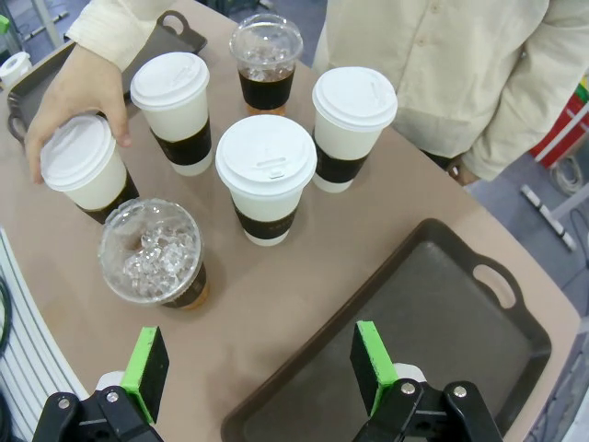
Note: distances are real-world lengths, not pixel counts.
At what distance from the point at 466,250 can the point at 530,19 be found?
0.327m

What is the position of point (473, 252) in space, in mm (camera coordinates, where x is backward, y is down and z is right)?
(-411, 31, 243)

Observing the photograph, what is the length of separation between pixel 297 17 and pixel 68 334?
236.5 centimetres

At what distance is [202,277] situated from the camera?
32.3 centimetres

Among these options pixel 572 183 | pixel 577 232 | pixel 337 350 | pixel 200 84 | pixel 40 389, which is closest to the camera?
pixel 200 84

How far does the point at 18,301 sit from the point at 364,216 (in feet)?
2.163

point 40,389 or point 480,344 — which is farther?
point 40,389

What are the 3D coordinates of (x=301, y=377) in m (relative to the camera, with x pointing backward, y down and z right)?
(-0.359, 0.169, 0.007)

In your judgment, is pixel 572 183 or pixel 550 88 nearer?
pixel 550 88

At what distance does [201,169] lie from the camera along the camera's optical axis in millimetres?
453

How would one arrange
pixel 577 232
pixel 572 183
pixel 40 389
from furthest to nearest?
pixel 572 183, pixel 577 232, pixel 40 389

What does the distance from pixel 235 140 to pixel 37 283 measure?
0.362 meters

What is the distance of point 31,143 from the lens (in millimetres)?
246

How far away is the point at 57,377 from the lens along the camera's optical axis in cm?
44.1

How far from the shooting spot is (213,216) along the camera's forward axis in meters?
0.432

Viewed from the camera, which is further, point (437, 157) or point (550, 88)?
point (437, 157)

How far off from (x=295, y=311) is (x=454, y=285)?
218 mm

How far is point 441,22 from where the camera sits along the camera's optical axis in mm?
347

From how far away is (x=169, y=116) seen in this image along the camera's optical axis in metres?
0.324

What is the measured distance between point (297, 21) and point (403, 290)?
2.201m

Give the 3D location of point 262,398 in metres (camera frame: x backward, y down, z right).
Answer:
(-0.335, 0.185, -0.036)

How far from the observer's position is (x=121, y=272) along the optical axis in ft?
0.810

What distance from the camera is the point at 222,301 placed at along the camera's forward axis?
1.278 ft
